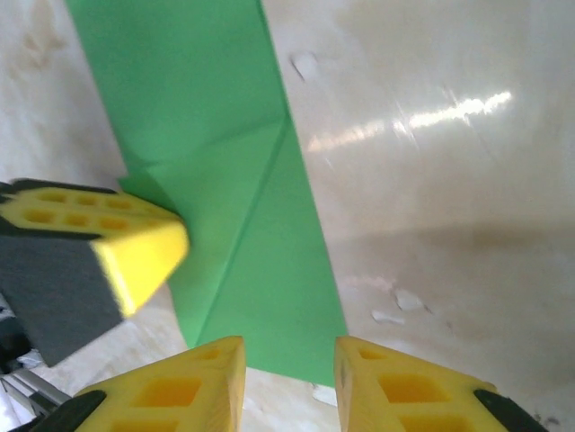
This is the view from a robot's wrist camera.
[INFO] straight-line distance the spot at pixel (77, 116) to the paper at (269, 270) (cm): 13.4
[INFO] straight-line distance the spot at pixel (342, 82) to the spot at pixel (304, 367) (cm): 10.4
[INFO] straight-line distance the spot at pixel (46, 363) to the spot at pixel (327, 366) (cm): 10.4
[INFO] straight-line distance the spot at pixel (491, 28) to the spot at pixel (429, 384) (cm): 7.3
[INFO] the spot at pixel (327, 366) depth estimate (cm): 13.0
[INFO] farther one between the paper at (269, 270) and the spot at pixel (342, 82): paper at (269, 270)
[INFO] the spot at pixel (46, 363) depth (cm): 12.9
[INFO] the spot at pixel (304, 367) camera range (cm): 13.8
